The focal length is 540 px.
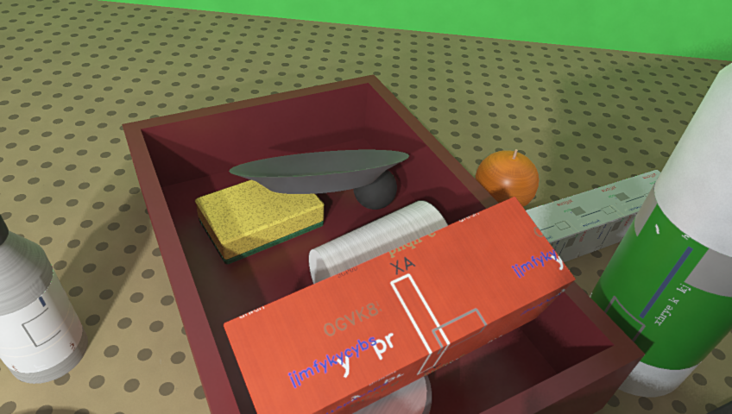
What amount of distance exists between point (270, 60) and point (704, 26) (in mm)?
649

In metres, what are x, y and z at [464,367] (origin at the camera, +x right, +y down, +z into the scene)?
(0.076, 0.124, 0.412)

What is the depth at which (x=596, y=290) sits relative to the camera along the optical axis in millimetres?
411

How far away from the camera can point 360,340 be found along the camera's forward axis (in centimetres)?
29.5

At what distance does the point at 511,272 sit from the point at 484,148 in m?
0.328

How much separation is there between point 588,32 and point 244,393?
736 millimetres

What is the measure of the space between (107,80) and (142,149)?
0.275 m

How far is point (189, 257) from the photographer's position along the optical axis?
1.552ft

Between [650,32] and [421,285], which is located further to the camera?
[650,32]

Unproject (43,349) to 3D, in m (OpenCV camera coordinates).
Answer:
(-0.218, 0.097, 0.363)

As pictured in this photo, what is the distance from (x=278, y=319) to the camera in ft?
0.976

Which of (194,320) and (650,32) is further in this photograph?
(650,32)

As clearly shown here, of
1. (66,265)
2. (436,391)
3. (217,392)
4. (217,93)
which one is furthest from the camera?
(217,93)

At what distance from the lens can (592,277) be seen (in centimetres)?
49.3

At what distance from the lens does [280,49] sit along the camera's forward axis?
0.768 meters

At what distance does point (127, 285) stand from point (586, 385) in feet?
1.181

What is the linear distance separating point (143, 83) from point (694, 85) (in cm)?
76.2

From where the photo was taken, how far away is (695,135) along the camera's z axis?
30.2 cm

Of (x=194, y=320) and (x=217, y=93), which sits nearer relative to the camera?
(x=194, y=320)

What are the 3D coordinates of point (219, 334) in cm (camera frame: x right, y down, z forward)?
(-11.4, 9.9, 41.9)

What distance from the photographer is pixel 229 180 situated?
1.807 ft

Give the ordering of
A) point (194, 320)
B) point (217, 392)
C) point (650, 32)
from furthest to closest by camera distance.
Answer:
point (650, 32) → point (194, 320) → point (217, 392)

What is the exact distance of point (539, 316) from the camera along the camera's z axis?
415 mm
